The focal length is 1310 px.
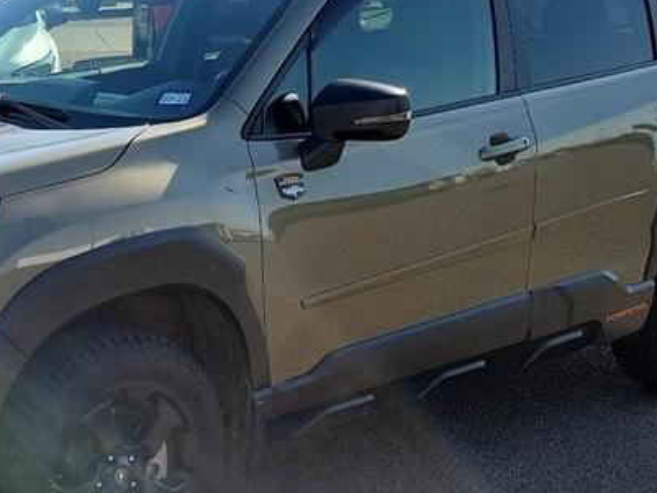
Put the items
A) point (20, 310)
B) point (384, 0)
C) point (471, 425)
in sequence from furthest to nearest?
point (471, 425) → point (384, 0) → point (20, 310)

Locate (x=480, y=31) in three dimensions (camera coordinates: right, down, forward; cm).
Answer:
(48, -69, 426)

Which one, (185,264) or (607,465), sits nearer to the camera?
(185,264)

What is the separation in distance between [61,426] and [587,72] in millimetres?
2361

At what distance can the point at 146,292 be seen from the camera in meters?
3.31

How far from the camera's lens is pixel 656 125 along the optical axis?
4.75 m

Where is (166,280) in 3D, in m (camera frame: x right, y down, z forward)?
(-0.40, 0.09, 3.24)

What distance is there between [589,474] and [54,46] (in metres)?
2.28

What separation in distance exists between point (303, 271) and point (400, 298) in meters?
0.44

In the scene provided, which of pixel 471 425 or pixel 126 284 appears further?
pixel 471 425

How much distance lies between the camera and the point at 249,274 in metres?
3.47

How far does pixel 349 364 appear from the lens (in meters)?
3.83

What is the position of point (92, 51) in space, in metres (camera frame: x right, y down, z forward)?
(-0.78, -0.64, 4.26)

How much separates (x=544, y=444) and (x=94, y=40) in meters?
2.11

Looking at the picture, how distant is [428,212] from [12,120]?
1.26 m

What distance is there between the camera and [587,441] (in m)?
4.81

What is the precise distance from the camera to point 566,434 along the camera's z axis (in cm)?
487

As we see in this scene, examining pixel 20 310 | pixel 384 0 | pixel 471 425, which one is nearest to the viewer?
pixel 20 310

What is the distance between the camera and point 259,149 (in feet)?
11.6

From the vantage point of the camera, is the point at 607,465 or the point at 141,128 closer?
the point at 141,128

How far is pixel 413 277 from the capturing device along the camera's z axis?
3.98 m

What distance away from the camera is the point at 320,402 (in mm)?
3804

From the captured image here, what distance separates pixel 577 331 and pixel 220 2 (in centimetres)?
172
